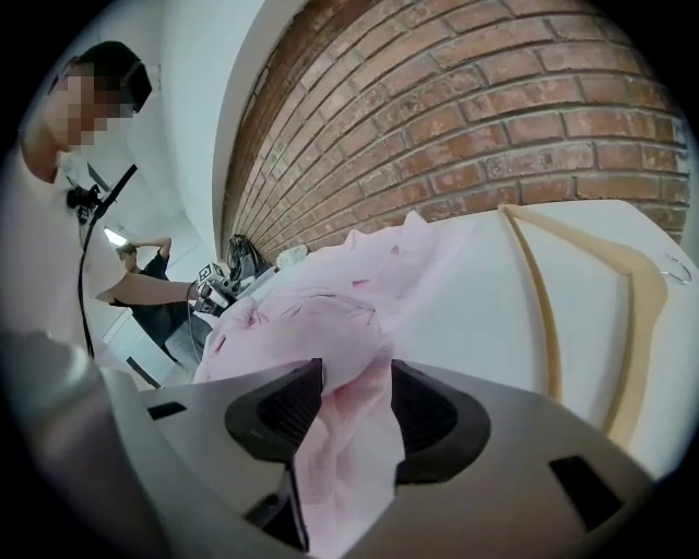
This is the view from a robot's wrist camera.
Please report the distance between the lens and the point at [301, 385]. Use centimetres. 8.7 cm.
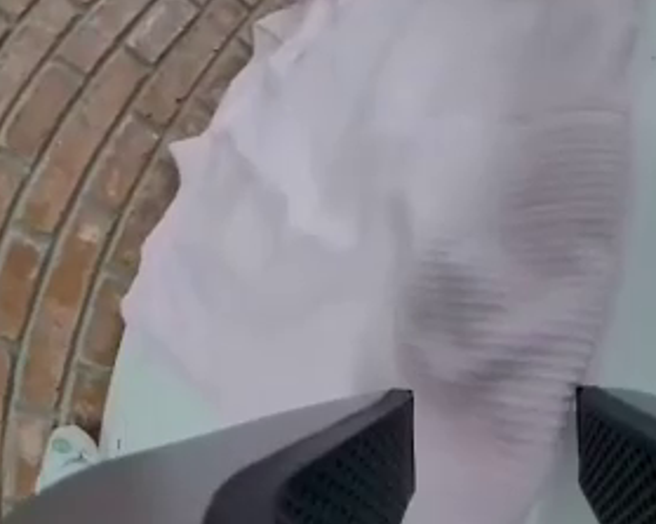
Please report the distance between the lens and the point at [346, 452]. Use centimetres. 7.4 cm.
